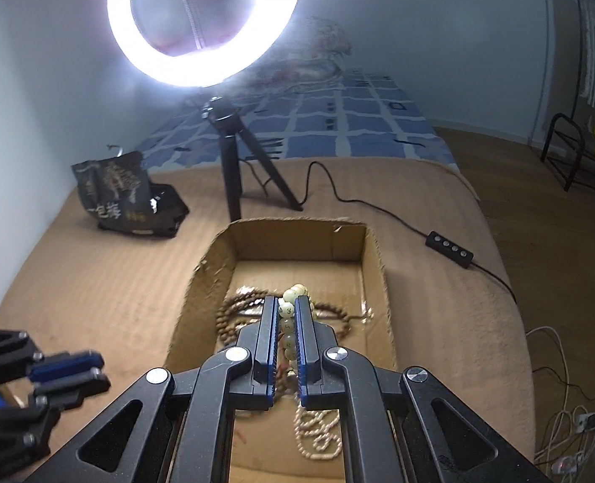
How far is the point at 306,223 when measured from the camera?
281 mm

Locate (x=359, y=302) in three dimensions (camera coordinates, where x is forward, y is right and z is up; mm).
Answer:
(266, 66, -65)

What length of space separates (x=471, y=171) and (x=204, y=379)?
1338 millimetres

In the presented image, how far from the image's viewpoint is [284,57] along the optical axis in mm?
810

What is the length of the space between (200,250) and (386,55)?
56.07 inches

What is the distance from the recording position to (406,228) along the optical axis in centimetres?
34.3

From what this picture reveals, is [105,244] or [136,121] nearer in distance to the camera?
[105,244]

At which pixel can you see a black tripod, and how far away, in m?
(232,159), 0.300 m

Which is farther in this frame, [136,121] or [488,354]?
[136,121]

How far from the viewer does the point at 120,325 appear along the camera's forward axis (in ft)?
0.887

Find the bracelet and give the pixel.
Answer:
(288,315)

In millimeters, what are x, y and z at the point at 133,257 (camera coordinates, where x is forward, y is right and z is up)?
(356, -263, -27)

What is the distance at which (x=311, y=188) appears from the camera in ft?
1.408

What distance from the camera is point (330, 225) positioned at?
0.278 metres

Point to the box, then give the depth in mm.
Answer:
[291,238], 297 mm

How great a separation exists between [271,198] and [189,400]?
0.379 metres

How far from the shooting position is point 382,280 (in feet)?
0.715

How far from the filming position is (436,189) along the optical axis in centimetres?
40.0

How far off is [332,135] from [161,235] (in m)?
0.453

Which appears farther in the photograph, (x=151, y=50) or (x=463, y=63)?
(x=463, y=63)
